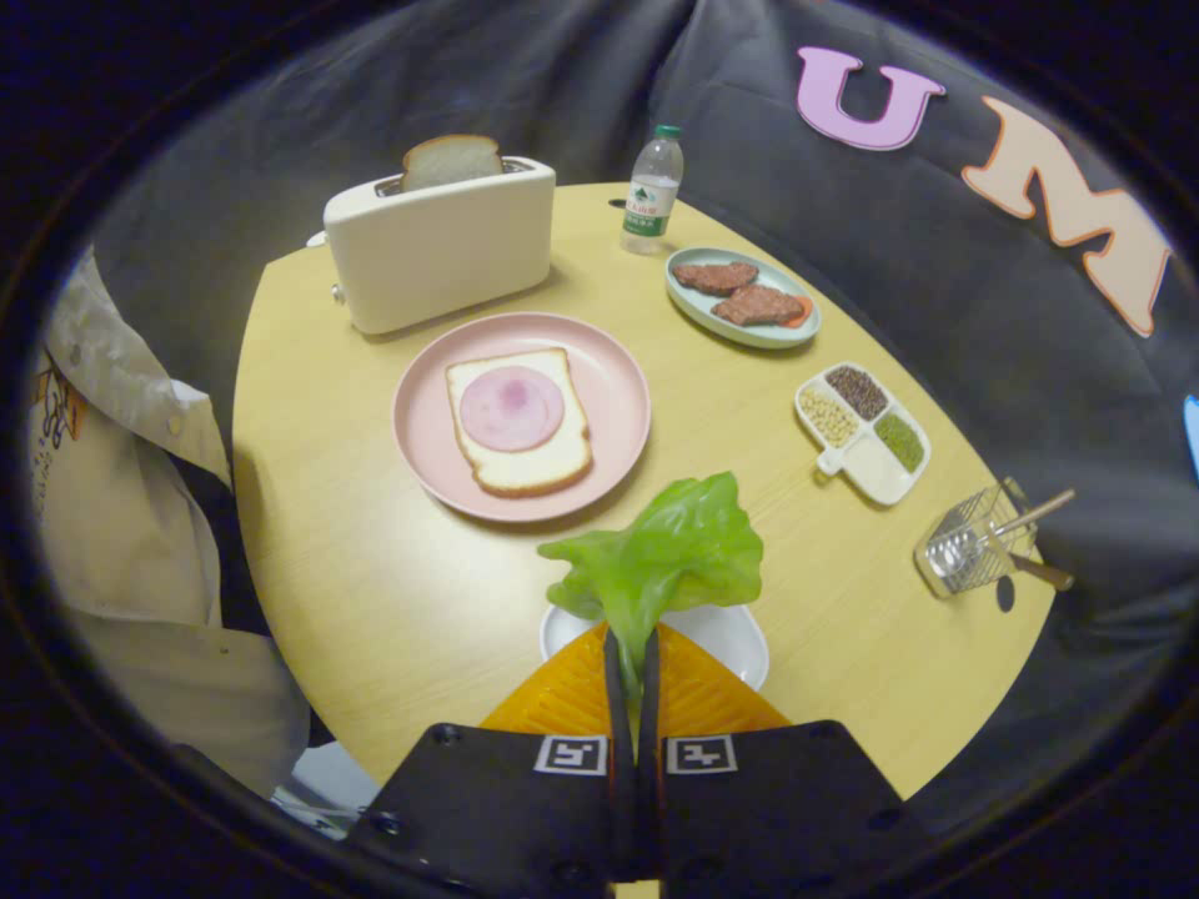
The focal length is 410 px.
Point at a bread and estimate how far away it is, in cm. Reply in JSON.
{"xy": [526, 472], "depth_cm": 27.3}
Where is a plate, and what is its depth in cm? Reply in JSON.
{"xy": [610, 378], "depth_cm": 34.0}
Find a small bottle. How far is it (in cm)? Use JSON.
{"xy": [660, 164], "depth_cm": 35.3}
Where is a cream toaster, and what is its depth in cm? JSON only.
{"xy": [437, 247], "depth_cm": 27.5}
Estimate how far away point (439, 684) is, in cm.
20.6
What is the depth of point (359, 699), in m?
0.185
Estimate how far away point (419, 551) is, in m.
0.251
